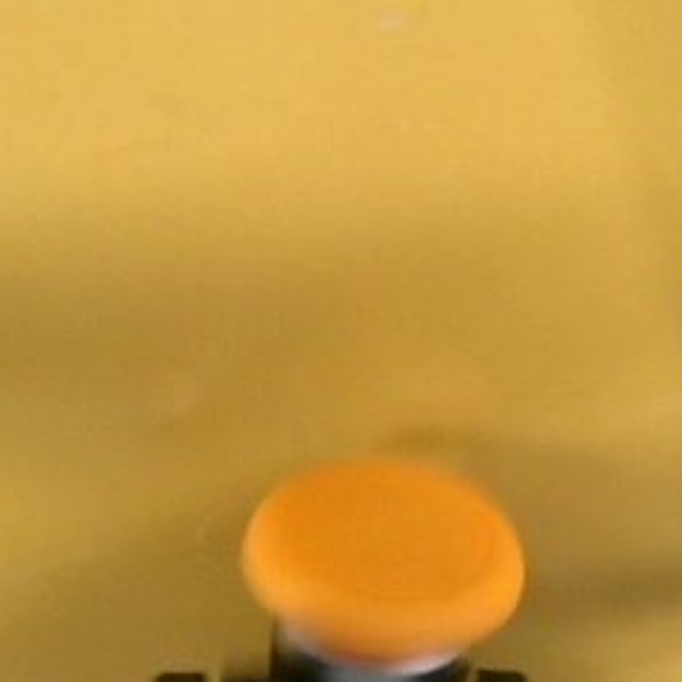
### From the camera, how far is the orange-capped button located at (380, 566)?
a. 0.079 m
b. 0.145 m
b

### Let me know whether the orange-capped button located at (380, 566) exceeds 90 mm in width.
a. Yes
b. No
b

